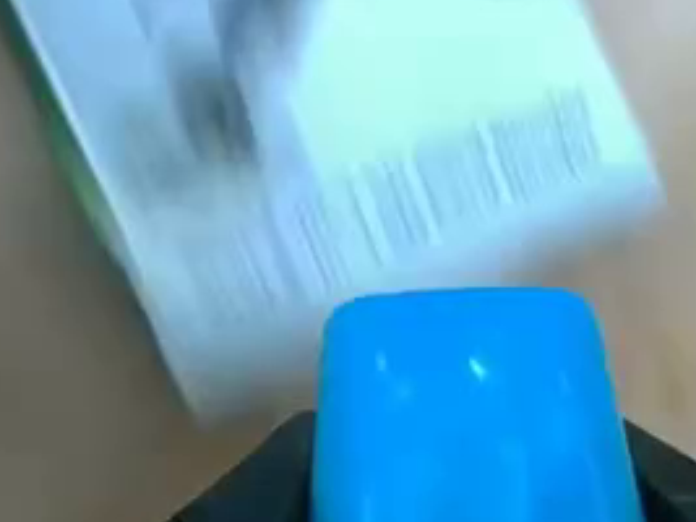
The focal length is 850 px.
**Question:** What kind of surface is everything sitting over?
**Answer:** A plain brownish-tan surface

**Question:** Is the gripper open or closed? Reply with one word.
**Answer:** Unclear

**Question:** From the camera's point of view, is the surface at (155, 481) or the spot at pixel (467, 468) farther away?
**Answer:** Farther: the surface at (155, 481)

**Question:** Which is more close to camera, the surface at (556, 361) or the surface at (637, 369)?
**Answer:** The surface at (556, 361) is nearer the lens.

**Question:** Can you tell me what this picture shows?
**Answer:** A glossy bright blue object with dark parts on either side of it is at the bottom of the view, in front of a blurry, pale package with a barcode.

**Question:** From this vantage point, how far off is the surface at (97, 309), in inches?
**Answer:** Somewhere near 6.2 inches.

